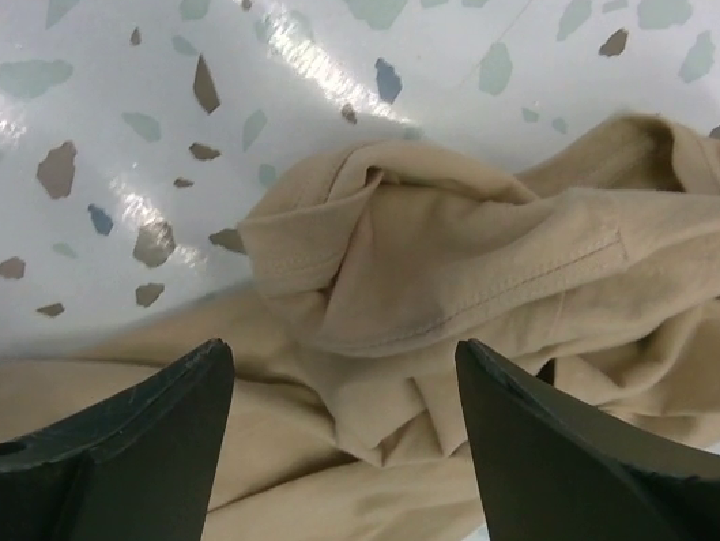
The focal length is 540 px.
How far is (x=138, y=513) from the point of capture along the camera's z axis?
0.081 m

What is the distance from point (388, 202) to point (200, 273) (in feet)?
0.258

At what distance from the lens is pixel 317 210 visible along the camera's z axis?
177mm

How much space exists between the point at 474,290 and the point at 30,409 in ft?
0.530

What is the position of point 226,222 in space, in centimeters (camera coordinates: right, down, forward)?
(-5.1, -1.8, 20.3)

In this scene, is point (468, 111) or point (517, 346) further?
point (468, 111)

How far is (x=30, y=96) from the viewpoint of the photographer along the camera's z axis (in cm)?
17.3

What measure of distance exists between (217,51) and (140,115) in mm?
34

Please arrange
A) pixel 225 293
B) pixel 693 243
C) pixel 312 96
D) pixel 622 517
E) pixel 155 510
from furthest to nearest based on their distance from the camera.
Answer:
pixel 225 293 → pixel 312 96 → pixel 693 243 → pixel 155 510 → pixel 622 517

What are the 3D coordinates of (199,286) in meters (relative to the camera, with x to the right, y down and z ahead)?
(-0.064, 0.007, 0.210)

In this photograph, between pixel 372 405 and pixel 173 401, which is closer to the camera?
pixel 173 401

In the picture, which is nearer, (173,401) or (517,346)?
(173,401)

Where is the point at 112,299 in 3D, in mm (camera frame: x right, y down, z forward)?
(-96, 11, 204)

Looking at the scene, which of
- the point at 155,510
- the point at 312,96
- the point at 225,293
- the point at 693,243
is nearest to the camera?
the point at 155,510

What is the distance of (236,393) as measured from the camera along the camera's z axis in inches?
8.35

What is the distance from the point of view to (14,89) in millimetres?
171

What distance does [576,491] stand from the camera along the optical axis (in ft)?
0.233

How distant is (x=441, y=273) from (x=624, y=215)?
0.057 m

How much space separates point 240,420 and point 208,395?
119 mm

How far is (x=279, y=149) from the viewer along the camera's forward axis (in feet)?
0.648

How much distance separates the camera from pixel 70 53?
0.561ft

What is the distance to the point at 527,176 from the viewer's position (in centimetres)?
22.2
